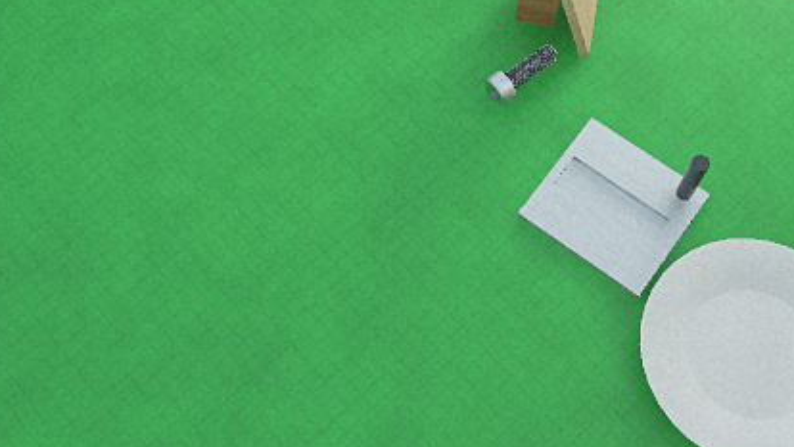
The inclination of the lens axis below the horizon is 69 deg.
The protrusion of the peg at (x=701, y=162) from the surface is 6.6 centimetres.
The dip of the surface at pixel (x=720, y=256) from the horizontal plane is 16 deg.
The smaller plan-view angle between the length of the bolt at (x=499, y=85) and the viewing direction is 57 deg.
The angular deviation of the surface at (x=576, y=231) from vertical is 90 deg.
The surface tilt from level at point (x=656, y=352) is 16 deg.
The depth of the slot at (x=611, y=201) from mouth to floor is 0.7 centimetres.
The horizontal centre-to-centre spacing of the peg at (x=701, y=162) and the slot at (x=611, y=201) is 6.7 centimetres.
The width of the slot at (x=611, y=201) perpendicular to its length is 3.4 centimetres.
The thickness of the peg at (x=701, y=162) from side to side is 1.5 centimetres.
